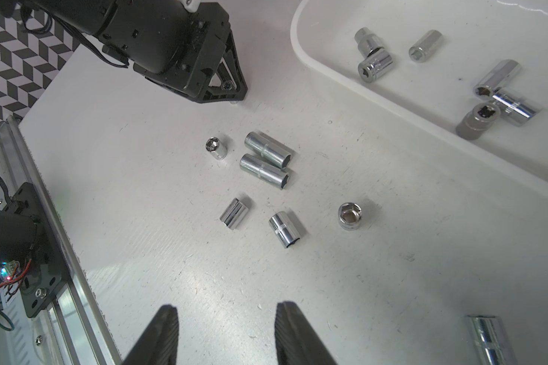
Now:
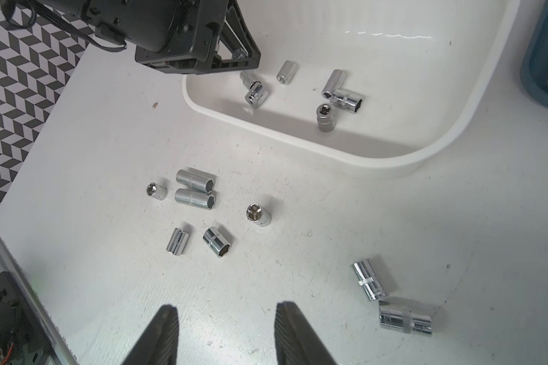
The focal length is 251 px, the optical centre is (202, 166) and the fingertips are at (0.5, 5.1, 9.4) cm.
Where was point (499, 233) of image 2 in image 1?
out of view
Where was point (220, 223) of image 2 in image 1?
[290, 208]
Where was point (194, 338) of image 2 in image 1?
[234, 324]
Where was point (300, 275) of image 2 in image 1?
[387, 302]
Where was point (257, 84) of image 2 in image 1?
[383, 51]
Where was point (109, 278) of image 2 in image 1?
[142, 226]
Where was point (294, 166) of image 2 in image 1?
[406, 170]
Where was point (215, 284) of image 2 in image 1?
[271, 275]
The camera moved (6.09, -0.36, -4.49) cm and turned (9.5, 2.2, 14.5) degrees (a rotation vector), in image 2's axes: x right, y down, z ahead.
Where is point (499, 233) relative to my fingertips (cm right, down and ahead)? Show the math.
Same point in image 1: out of view, so can't triangulate
Depth by eye ≈ 16.3 cm
Right of the camera ≈ 19.4 cm
Down from the camera ≈ 4.1 cm
Offset = (right, down, depth) − fingertips = (19.4, 4.1, 16.3) − (0.5, 5.1, 9.4) = (18.9, -1.0, 6.9) cm
Between the fingers? no
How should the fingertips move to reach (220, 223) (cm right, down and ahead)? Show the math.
Same point in image 1: (290, 208)
Lens distortion: small
Without the rotation = (290, 208) rotated by (-9.5, -2.2, -14.5) degrees = (295, 228)
Parallax in x = 295 − 220 = 75 px
Pixels from centre = 295 − 202 = 93 px
Depth = (focal length × move right − pixels from centre × move ahead) / parallax = (251 × 6.09 − 93 × (-4.49)) / 75 = (1528.59 − (-417.57)) / 75 = 1946.16 / 75 = 25.9 cm
Right of the camera ≈ 1.9 cm
Down from the camera ≈ 5.5 cm
Offset = (right, down, depth) − fingertips = (1.9, 5.5, 25.9) − (0.5, 5.1, 9.4) = (1.4, 0.4, 16.5) cm
Between the fingers? no
